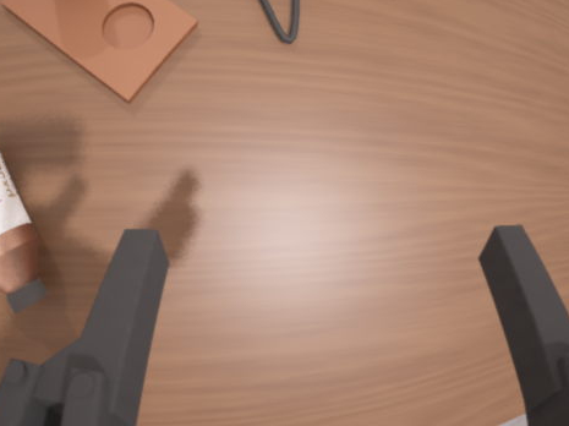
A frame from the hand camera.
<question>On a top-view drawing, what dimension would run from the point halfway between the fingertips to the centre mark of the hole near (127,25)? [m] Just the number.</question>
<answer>0.166</answer>
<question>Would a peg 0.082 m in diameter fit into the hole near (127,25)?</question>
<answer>Nope</answer>
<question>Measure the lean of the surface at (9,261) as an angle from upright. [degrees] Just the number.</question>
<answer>48</answer>
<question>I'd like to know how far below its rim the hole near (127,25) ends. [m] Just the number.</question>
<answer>0.008</answer>
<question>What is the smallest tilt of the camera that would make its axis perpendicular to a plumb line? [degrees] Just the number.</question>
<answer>75</answer>
